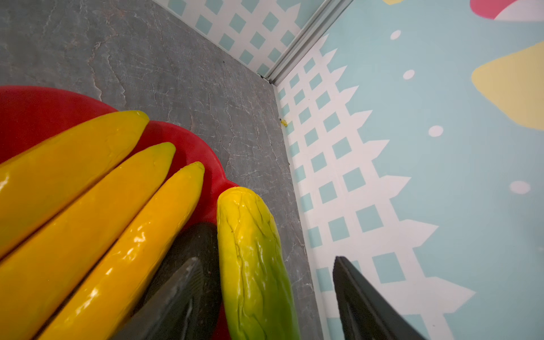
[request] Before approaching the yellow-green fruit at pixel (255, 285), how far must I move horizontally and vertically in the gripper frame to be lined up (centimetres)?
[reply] You'd move 0.6 centimetres to the left and 3.4 centimetres down.
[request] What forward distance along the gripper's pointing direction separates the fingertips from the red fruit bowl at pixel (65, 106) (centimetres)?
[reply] It's 7.1 centimetres.
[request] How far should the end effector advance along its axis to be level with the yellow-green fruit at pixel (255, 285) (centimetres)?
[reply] That'd be 1.5 centimetres.
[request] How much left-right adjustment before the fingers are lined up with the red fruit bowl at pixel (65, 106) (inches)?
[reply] Best guess: 5.3 inches to the left.
